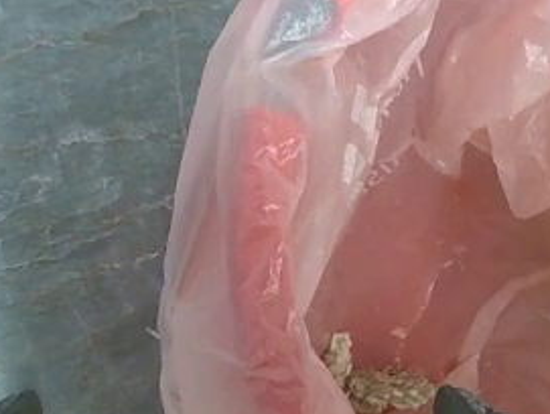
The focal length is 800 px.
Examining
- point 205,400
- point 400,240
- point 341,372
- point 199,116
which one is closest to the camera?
point 205,400

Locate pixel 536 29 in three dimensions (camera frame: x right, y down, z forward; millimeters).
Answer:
(76, -51, 241)

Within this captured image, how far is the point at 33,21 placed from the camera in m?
0.376

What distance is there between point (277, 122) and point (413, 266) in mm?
201

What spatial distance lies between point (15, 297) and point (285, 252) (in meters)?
0.226

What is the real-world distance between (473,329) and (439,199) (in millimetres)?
74

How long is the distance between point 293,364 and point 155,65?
0.264 metres

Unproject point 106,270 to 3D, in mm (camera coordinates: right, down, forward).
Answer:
(-78, 30, 366)

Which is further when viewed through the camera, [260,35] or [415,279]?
[415,279]

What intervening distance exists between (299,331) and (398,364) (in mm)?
226

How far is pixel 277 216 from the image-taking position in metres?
0.160

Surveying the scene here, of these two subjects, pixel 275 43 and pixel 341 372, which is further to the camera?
pixel 341 372

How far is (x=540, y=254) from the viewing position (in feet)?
1.177

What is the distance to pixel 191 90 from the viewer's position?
39.6cm

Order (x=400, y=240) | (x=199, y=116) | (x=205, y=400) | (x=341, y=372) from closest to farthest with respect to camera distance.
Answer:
1. (x=205, y=400)
2. (x=199, y=116)
3. (x=400, y=240)
4. (x=341, y=372)

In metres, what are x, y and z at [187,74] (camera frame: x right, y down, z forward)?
(-0.043, -0.063, 0.396)

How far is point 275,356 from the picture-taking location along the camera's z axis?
154mm

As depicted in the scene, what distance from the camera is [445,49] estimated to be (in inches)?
10.68

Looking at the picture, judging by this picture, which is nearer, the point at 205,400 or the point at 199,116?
the point at 205,400

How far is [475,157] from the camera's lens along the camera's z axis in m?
0.318

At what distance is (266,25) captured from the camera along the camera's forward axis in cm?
17.3

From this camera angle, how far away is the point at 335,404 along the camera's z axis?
0.546 feet

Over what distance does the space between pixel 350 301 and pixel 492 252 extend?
0.068 meters
